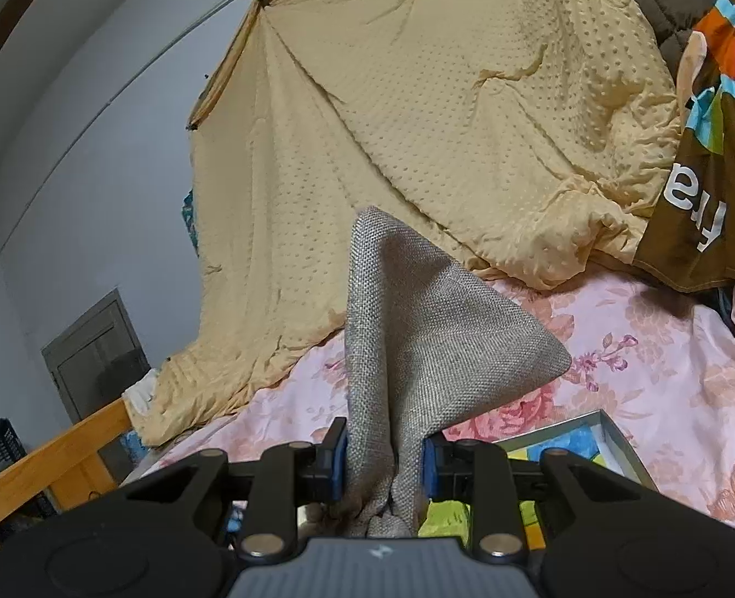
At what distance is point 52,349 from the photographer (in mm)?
1690

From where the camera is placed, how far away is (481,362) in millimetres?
131

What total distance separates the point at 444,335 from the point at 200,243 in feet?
3.557

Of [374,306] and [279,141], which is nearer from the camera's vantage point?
[374,306]

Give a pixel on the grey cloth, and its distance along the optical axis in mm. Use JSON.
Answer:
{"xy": [421, 343], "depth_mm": 134}

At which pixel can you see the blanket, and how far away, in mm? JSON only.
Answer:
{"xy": [432, 113], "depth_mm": 795}

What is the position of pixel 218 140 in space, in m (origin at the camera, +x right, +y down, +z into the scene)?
(-0.447, -0.480, 1.102)

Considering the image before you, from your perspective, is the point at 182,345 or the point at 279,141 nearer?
the point at 279,141

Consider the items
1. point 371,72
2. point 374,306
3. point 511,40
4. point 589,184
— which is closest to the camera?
point 374,306

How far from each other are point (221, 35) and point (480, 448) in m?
1.456

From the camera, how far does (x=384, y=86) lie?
84.1cm

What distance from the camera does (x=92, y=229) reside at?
4.647 feet

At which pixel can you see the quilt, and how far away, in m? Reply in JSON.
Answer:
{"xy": [706, 387], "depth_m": 0.270}

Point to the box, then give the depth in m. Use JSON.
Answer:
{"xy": [613, 442], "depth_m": 0.283}

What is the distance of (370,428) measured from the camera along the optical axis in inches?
4.47

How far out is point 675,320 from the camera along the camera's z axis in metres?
0.375

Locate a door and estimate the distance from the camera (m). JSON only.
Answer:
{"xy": [98, 348], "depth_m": 1.549}

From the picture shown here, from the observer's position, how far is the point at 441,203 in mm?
682

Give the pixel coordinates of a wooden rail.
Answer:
[33, 474]

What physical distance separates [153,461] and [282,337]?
1.068 feet

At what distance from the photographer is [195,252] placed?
4.178ft

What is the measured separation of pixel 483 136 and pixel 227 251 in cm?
69.1

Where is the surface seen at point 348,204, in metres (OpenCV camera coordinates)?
(-0.040, -0.191, 0.803)
